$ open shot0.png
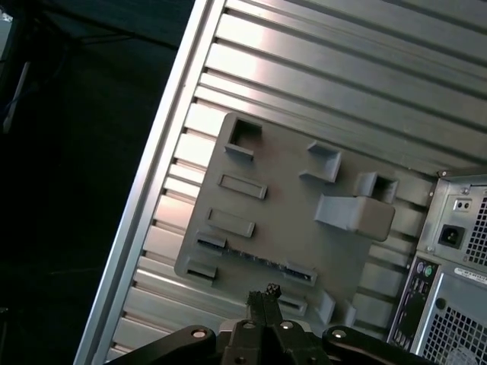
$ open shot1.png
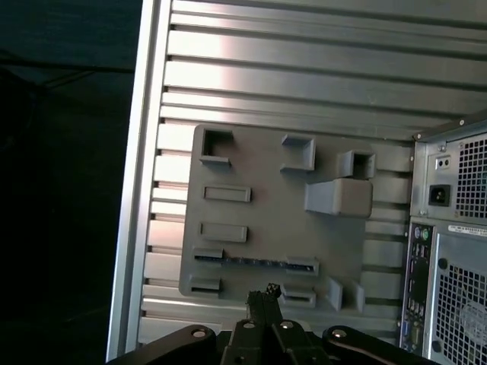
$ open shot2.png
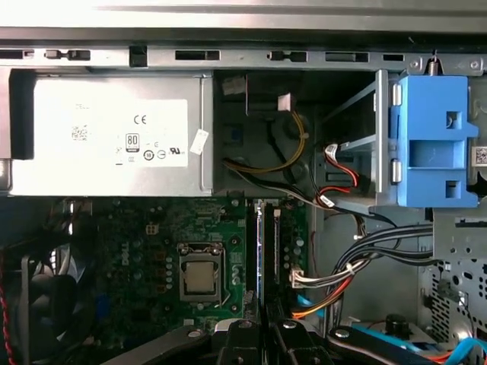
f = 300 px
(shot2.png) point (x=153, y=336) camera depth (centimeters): 33.6
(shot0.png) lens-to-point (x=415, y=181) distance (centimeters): 37.2
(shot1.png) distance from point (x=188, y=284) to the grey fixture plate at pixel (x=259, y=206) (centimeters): 12.2
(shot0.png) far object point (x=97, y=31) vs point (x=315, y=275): point (x=97, y=31)
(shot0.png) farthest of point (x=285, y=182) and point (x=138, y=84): point (x=138, y=84)
